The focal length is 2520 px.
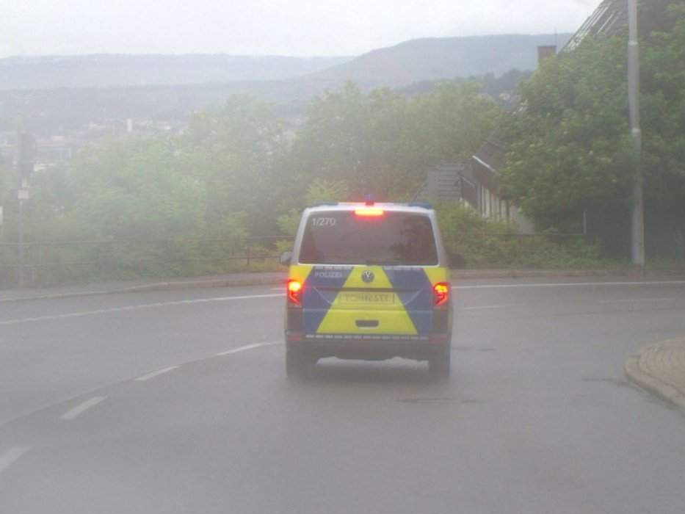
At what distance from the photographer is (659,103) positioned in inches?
2722

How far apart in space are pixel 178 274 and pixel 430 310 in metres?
25.7

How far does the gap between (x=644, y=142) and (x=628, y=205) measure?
7.42 feet

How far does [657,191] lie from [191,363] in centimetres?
4171

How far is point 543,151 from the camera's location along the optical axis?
69.5 metres

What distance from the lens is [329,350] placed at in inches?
1067

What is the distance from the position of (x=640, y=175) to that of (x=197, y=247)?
17525mm

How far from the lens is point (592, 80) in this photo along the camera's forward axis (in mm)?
71187

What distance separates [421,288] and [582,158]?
42133 millimetres

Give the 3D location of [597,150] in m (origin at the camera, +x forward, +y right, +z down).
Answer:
(68.55, 6.93, -2.88)

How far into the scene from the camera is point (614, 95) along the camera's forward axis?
69.3 metres

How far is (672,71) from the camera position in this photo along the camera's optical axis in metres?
71.8

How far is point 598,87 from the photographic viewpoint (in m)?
71.2

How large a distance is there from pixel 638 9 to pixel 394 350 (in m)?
52.8

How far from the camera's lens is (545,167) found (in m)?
69.4

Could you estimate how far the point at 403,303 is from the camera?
88.3 ft

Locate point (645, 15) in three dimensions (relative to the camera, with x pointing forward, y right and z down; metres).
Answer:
(72.37, 8.70, -6.89)

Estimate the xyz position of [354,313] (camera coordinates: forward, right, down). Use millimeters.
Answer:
(26791, 135, 599)
